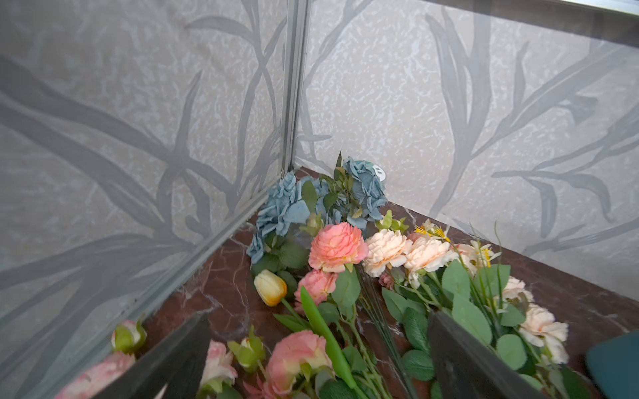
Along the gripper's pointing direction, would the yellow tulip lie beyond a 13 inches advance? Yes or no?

no

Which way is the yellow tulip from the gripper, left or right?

left

